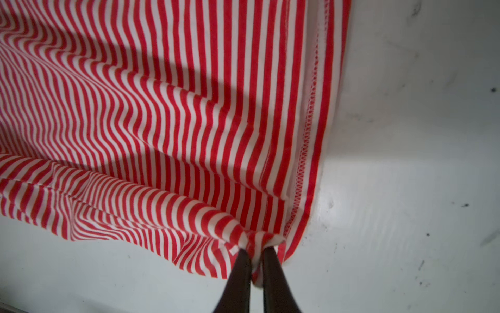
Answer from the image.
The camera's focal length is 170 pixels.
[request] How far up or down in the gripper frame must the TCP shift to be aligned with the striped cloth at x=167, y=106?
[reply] up: 5.8 centimetres
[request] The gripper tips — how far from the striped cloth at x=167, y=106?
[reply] 11.3 centimetres
